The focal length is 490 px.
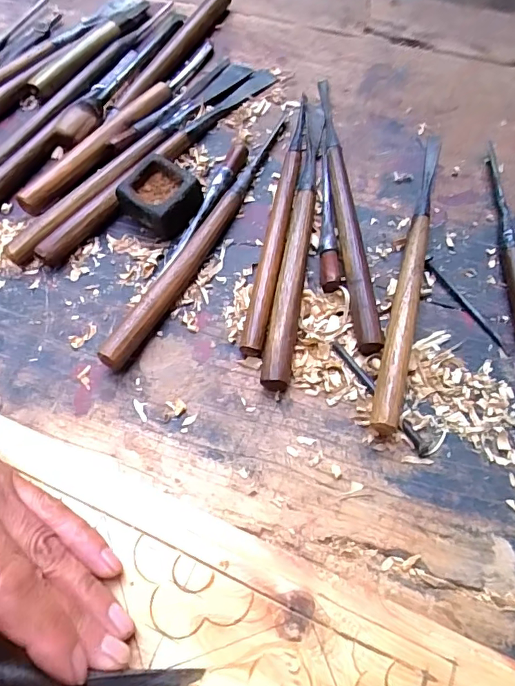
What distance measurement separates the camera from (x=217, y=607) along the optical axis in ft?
0.777

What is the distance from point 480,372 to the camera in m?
0.312

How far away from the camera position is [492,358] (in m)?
0.317

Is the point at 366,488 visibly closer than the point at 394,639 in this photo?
No

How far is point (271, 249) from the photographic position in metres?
0.349

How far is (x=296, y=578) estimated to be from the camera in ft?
0.793

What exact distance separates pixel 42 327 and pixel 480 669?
32.1 centimetres

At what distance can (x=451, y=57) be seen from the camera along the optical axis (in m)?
0.437

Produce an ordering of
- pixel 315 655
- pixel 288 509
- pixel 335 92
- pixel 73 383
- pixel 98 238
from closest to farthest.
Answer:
pixel 315 655
pixel 288 509
pixel 73 383
pixel 98 238
pixel 335 92

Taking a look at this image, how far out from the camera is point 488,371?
0.313 metres

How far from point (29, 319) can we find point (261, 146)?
225 millimetres

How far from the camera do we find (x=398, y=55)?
44.0cm

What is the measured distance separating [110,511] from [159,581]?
4.5cm

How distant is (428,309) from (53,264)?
27.1cm

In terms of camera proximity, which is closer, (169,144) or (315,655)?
(315,655)

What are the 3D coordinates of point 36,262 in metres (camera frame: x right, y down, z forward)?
(-0.164, -0.060, 0.368)

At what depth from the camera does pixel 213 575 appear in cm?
24.4

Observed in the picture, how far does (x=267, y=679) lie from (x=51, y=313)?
26.1 cm

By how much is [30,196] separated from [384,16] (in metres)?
0.358

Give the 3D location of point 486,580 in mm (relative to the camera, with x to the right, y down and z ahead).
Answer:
(122, 127, 264)

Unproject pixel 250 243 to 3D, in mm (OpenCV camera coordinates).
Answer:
(-5, -74, 367)

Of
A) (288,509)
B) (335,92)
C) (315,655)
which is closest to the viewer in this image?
(315,655)

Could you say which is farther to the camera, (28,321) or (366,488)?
(28,321)
